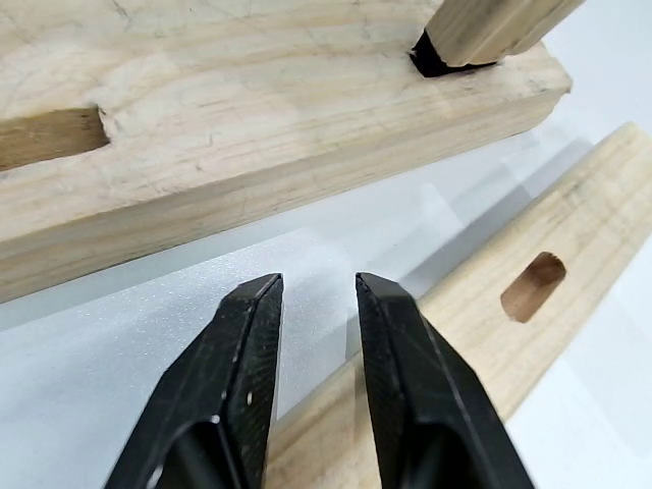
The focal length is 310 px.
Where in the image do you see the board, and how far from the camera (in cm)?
[255,93], 9.8 cm

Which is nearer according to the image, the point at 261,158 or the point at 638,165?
the point at 261,158

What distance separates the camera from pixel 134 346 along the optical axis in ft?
0.31

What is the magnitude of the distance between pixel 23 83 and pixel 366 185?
0.11m

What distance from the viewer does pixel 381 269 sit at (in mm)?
121

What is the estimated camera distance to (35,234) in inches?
2.90

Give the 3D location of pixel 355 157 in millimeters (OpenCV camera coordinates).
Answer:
(12, -38, 111)

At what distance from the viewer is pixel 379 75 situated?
115 millimetres

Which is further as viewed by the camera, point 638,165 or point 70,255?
point 638,165

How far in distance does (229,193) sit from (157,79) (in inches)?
1.50

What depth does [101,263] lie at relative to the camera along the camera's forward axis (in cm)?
9.6

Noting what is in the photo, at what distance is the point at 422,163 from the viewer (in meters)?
0.14

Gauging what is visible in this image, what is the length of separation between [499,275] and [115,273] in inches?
4.94

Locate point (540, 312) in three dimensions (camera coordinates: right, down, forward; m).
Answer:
(0.072, 0.016, 0.103)

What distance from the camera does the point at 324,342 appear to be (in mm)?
106

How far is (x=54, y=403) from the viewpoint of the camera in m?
0.09

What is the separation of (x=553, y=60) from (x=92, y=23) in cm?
19.5
